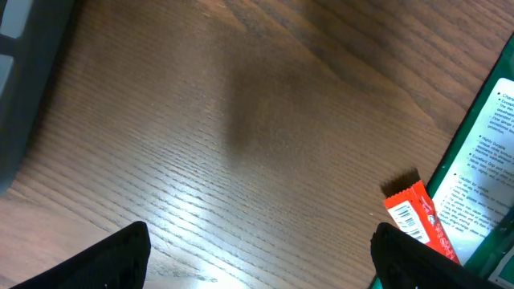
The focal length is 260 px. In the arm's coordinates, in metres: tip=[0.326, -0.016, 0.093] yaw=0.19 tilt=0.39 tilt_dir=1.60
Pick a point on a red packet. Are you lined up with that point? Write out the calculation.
Red packet: pixel (409, 205)
Going straight down, the gripper lands at: (248, 179)
Offset right in the picture ≈ 0.116 m
Offset up in the picture ≈ -0.016 m
Picture right, in the arm's axes = (cos(yaw), sin(yaw)) = (cos(0.19), sin(0.19)) = (0.982, 0.189)
Picture up, in the arm's axes = (-sin(yaw), cos(yaw)) = (-0.189, 0.982)
Move = offset right · picture right + offset up · picture up = 0.116 · (0.982, 0.189) + (-0.016) · (-0.189, 0.982) = (0.117, 0.006) m
New position = tip + move = (0.326, -0.016) + (0.117, 0.006) = (0.443, -0.010) m
Length of the move = √(0.117² + 0.006²) = 0.117 m
Lined up (within 0.02 m)? 0.117 ≥ 0.02, so no
